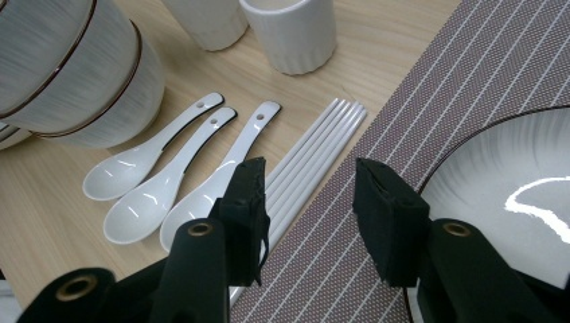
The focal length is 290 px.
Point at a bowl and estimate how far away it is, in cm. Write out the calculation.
Location: (127, 116)
Opposite edges: (78, 145), (157, 57)
Span in pixels = sqrt((157 - 78)^2 + (145 - 57)^2) = 118 px
Actual span: about 9.0 cm
Depth = focal length * actual span / span in pixels = 290 * 9.0 / 118 = 22.1 cm
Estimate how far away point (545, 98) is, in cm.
18.9
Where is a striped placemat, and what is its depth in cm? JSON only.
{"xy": [490, 73], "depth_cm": 20.4}
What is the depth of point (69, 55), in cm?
17.2
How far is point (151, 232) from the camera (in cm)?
21.2
